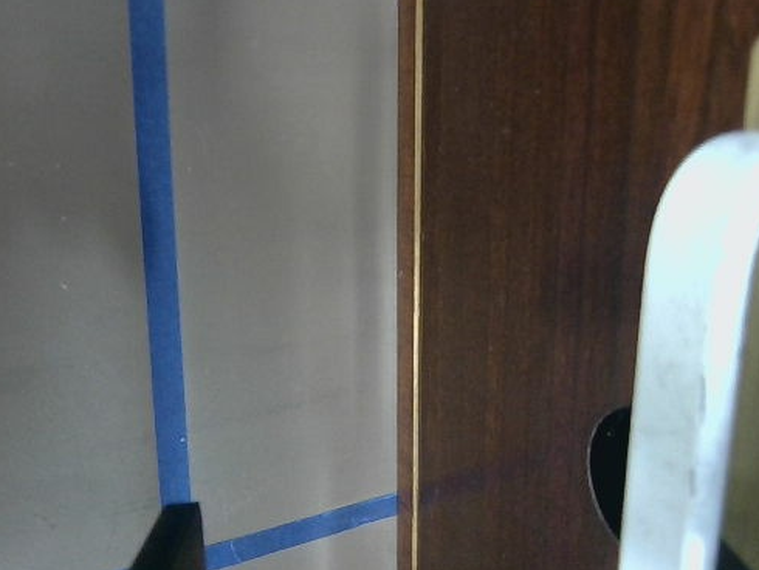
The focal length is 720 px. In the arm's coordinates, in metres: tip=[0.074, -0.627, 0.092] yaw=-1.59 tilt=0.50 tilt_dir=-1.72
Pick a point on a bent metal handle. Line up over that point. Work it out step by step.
Bent metal handle: at (722, 195)
Where the gripper would land: (260, 382)
Gap right in the image: about 0.017 m
Gap up in the image: about 0.074 m
Image right, in the arm's axes = (cos(yaw), sin(yaw)) = (cos(-1.59), sin(-1.59)) = (-0.019, -1.000)
Image up, in the arm's axes = (-sin(yaw), cos(yaw)) = (1.000, -0.019)
Move = gap right * image right + gap up * image up = 0.017 * (-0.019, -1.000) + 0.074 * (1.000, -0.019) = (0.074, -0.018) m
New position = tip + move = (0.074, -0.627) + (0.074, -0.018) = (0.148, -0.645) m
Distance to move = sqrt(0.074^2 + (-0.018)^2) = 0.076 m
Lined up before the move (within 0.02 m)? 0.076 >= 0.02, so no
